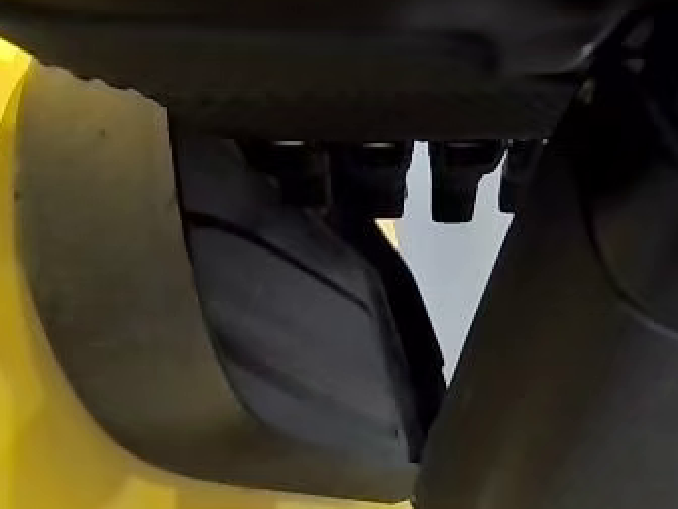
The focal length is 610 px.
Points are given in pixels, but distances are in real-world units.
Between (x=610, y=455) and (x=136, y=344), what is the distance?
0.09 metres

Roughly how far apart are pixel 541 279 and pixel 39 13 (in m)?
0.05

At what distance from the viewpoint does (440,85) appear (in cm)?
6.1

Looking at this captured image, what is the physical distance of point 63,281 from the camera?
11.8 centimetres

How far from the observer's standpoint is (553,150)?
2.34 inches

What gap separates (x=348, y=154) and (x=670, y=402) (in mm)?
95

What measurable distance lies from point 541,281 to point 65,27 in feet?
0.16

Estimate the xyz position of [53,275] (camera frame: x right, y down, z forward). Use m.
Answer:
(-0.051, 0.004, 0.118)

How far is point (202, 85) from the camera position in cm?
6.4

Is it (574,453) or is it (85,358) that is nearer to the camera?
(574,453)

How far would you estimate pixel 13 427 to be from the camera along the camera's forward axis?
0.11 meters

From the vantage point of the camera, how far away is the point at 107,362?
0.12m

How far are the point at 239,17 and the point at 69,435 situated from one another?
9.3 centimetres

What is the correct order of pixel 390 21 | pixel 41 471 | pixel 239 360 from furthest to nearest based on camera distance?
pixel 239 360
pixel 41 471
pixel 390 21

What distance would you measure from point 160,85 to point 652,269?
5.1 cm

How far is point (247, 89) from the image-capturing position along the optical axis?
66 millimetres

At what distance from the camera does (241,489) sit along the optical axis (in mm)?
157

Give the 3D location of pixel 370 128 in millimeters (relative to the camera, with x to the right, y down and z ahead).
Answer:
(4, -15, 76)

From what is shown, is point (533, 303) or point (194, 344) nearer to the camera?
point (533, 303)

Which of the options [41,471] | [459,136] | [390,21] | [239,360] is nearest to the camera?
[390,21]

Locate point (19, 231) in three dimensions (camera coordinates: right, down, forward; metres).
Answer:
(-0.057, -0.004, 0.121)

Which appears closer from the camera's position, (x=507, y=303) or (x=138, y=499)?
(x=507, y=303)

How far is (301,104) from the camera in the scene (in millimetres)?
70
